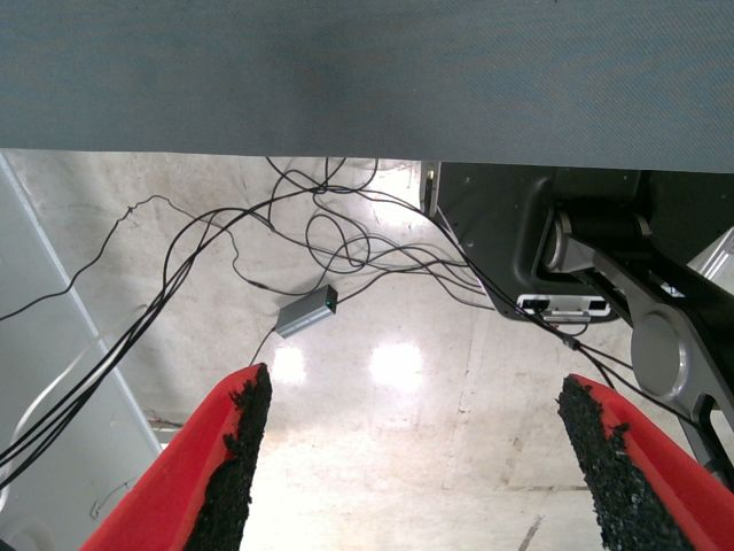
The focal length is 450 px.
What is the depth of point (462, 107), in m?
0.183
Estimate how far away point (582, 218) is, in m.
0.836
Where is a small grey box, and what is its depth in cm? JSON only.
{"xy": [305, 310], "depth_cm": 137.0}
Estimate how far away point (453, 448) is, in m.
2.008
